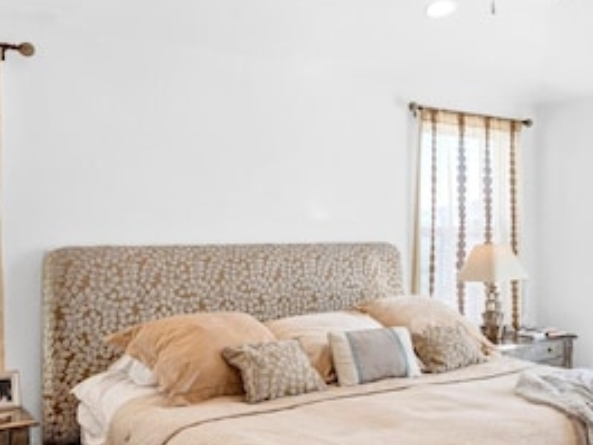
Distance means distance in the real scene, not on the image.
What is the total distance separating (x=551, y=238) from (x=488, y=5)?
7.08 feet

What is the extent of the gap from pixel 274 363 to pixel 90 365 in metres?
1.08

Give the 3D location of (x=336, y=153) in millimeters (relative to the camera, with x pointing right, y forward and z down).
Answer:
(283, 4514, -454)

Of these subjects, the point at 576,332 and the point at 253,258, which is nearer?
the point at 253,258

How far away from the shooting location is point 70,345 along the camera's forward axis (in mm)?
3538

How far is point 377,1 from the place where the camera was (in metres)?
3.84

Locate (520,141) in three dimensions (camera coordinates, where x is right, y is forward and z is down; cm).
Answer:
(180, 529, -65)

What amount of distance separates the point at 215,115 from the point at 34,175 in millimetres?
1027

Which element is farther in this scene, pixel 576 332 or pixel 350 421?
pixel 576 332

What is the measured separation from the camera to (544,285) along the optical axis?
17.6 feet

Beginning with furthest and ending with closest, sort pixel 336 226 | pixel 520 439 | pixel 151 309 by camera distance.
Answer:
1. pixel 336 226
2. pixel 151 309
3. pixel 520 439

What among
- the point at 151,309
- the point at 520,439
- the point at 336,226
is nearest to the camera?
the point at 520,439

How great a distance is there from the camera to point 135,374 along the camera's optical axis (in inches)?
131

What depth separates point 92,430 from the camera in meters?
3.19

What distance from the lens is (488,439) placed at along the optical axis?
2198 millimetres

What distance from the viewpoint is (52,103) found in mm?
3664

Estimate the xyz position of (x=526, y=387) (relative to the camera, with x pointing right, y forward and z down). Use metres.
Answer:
(0.98, 2.78, 0.70)

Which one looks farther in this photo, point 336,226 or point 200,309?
point 336,226

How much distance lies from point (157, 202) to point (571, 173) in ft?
10.4

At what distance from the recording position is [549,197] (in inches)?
209

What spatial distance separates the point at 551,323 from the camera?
531 centimetres

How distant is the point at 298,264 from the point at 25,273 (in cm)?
144

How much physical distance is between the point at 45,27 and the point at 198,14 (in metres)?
0.74
